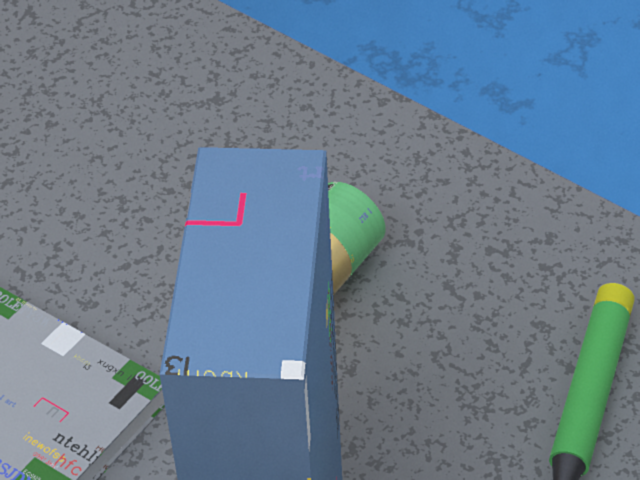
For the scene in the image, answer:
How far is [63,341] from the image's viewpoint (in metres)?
0.683

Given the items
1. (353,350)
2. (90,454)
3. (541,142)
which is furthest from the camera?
(541,142)

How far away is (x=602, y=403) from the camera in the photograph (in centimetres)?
65.4

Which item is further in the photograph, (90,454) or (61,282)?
(61,282)

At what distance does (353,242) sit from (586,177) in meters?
1.077

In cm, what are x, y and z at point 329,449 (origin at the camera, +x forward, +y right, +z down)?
(56.6, 0.3, 6.9)

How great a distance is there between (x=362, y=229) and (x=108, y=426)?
0.430ft

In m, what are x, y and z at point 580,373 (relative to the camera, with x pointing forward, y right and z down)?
(0.661, 0.100, 0.051)

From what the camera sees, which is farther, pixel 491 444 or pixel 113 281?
pixel 113 281

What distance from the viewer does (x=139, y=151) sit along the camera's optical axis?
0.772 meters

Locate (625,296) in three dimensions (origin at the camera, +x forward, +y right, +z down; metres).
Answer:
(0.686, 0.121, 0.022)

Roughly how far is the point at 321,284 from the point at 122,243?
0.240m

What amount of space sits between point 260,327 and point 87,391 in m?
0.213

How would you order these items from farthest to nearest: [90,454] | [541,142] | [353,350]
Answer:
[541,142] → [353,350] → [90,454]

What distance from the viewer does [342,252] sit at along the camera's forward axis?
0.692 metres

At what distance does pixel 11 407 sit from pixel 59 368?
0.082 feet

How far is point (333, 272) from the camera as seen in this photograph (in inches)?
27.10

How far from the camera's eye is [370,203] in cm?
70.4

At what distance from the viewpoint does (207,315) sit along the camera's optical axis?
473 millimetres

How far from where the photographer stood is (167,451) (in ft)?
2.166

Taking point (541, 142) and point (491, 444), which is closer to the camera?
point (491, 444)

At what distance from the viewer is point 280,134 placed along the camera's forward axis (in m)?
0.776

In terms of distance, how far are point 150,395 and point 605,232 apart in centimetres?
20.7
